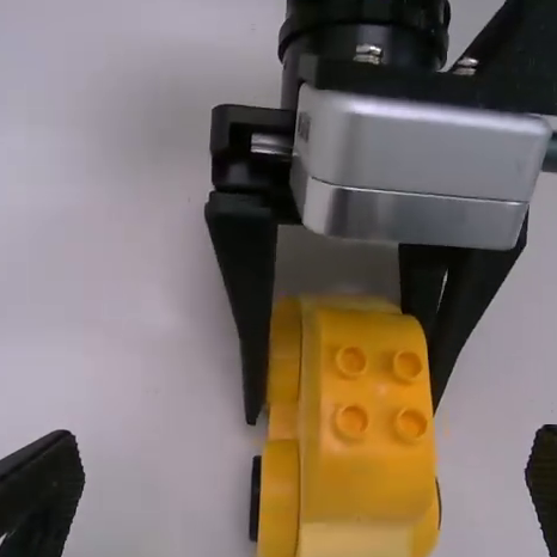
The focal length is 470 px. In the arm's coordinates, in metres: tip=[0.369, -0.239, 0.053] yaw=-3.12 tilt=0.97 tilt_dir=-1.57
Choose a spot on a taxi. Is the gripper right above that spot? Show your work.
Taxi: at (366, 411)
Where the gripper would land: (303, 478)
Offset right in the picture ≈ 0.017 m
Offset up in the picture ≈ 0.016 m
Picture right, in the arm's axes = (cos(yaw), sin(yaw)) = (cos(-3.12), sin(-3.12)) = (-1.000, -0.022)
Picture up, in the arm's axes = (-sin(yaw), cos(yaw)) = (0.022, -1.000)
Move = offset right × picture right + offset up × picture up = 0.017 × (-1.000, -0.022) + 0.016 × (0.022, -1.000) = (-0.017, -0.016) m
New position = tip + move = (0.369, -0.239) + (-0.017, -0.016) = (0.352, -0.255) m
Distance to move = √((-0.017)² + (-0.016)²) = 0.023 m
Lined up (within 0.02 m)? 0.023 ≥ 0.02, so no
